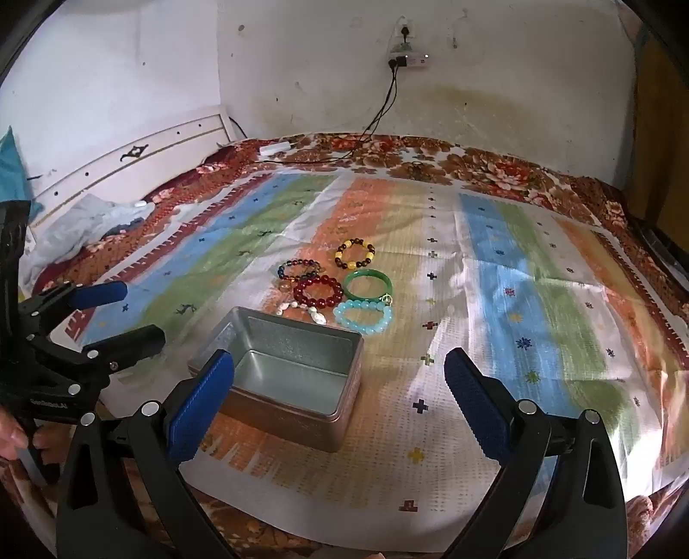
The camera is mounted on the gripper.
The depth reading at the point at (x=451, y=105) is 849 mm.
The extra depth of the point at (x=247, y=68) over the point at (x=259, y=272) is 534 mm.
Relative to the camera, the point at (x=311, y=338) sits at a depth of 251 mm.
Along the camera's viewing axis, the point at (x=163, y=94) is 745 mm out.
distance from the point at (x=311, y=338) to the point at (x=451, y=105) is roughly 1092 mm
